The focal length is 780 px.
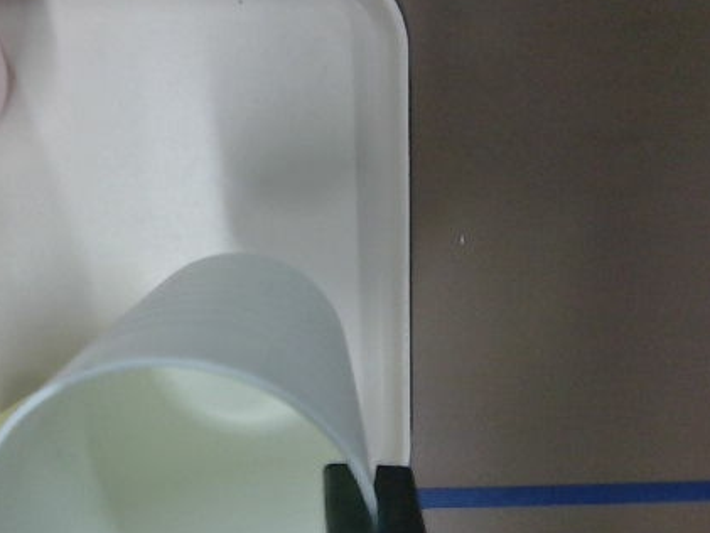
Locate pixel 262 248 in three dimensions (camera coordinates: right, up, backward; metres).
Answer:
(-0.036, 0.007, -0.302)

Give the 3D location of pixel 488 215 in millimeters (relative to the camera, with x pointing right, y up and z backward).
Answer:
(51, 20, -302)

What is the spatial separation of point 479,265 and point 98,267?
14.9cm

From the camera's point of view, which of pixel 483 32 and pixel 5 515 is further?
pixel 483 32

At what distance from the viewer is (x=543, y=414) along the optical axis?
32.7 centimetres

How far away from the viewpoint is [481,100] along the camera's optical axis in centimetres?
28.9

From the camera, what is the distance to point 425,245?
12.01 inches

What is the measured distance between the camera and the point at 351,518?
0.448ft

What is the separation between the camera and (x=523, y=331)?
0.316 metres

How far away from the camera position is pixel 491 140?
293 millimetres

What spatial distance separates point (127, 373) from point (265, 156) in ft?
0.371

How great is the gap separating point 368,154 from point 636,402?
150 mm

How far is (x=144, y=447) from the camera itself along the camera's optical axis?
20.4 centimetres

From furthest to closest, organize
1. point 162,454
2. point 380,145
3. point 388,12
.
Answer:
point 380,145
point 388,12
point 162,454

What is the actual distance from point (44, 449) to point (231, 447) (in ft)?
0.180

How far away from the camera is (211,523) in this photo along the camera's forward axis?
0.641 ft

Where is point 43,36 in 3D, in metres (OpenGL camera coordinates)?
(-0.113, 0.083, -0.275)

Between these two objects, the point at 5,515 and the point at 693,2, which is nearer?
the point at 5,515

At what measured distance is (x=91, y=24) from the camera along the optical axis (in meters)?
0.275

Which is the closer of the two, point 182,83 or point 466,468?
point 182,83

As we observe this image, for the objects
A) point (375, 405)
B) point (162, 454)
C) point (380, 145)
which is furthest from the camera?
point (375, 405)

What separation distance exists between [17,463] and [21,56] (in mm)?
171

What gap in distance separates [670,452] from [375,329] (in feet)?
0.441
